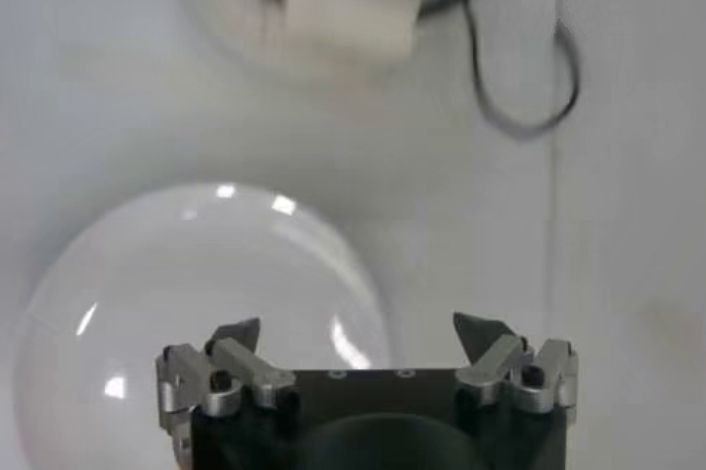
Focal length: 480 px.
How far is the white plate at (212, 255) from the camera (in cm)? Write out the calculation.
Actual size ~ 30.3 cm
Edge pixels: (14, 404), (344, 242)
Size in pixels = sqrt((344 - 14)**2 + (404 - 242)**2) = 368 px
Distance from the camera = focal length * actual size / size in pixels = 480 * 30.3 / 368 = 39.5 cm
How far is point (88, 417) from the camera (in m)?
0.40
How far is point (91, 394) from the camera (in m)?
0.40
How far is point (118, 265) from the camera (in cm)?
40.4
